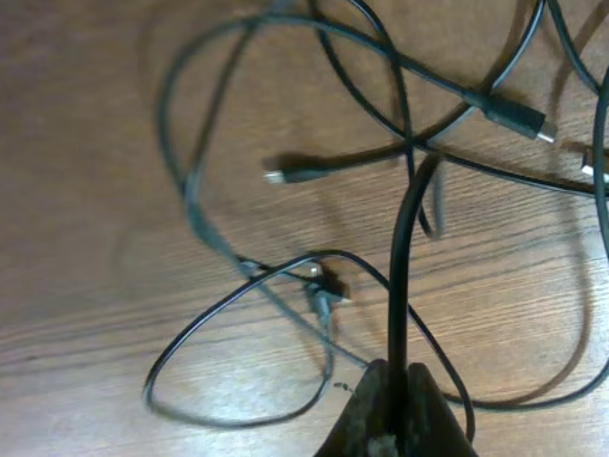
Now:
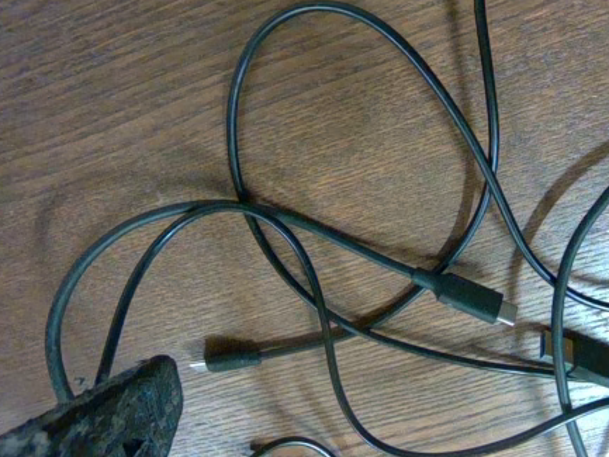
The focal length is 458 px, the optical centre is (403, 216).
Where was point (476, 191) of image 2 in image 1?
[529, 6]
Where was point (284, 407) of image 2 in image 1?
[346, 221]
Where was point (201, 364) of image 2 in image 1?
[276, 175]
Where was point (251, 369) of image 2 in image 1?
[318, 182]
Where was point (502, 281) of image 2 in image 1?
[546, 105]
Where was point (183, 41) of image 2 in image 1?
out of view
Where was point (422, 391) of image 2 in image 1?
[470, 209]
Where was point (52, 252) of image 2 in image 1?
[151, 71]
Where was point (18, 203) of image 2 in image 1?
[123, 24]
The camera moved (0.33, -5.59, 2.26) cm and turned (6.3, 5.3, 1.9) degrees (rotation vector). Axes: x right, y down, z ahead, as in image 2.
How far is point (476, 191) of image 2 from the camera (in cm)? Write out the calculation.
Same point in image 1: (529, 6)
Lens distortion: small
Corrected for the turn = (529, 6) rotated by (-6.3, -5.3, -1.9) degrees = (474, 65)
Parallax in y = 65 - 191 = -126 px
Pixels from centre = 65 - 216 = -151 px
Depth = (focal length * move down - pixels from centre * move ahead) / parallax = (458 * (-5.59) - (-151) * 2.26) / (-126) = (-2560.22 - (-341.26)) / (-126) = -2218.96 / (-126) = 17.6 cm
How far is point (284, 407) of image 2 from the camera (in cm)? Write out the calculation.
Same point in image 1: (346, 221)
Lens distortion: small
Corrected for the turn = (346, 221) rotated by (-6.3, -5.3, -1.9) degrees = (303, 275)
Parallax in y = 275 - 407 = -132 px
Pixels from centre = 275 - 216 = 59 px
Depth = (focal length * move down - pixels from centre * move ahead) / parallax = (458 * (-5.59) - 59 * 2.26) / (-132) = (-2560.22 - 133.34) / (-132) = -2693.56 / (-132) = 20.4 cm
